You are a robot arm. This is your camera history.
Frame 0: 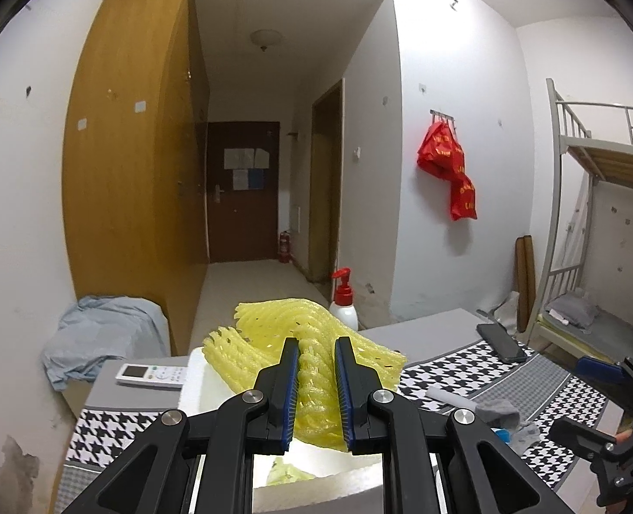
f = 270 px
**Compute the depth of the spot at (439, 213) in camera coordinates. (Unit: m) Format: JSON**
{"estimate_m": 1.50}

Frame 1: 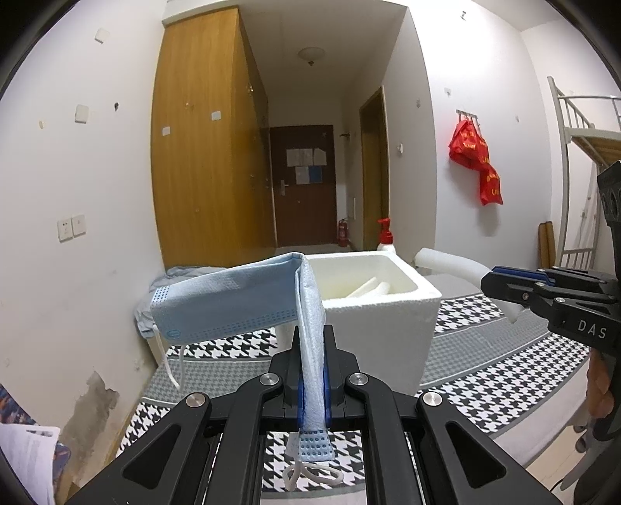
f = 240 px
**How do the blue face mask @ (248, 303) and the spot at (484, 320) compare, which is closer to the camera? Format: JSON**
{"estimate": "blue face mask @ (248, 303)"}

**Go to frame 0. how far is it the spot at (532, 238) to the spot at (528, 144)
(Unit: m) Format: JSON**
{"estimate_m": 0.88}

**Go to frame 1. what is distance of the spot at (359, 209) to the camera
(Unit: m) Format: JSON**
{"estimate_m": 3.13}

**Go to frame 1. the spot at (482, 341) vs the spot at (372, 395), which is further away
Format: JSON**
{"estimate": "spot at (482, 341)"}

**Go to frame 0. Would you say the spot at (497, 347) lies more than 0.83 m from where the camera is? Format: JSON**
{"estimate": false}

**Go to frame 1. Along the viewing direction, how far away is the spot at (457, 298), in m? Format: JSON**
{"estimate_m": 0.54}

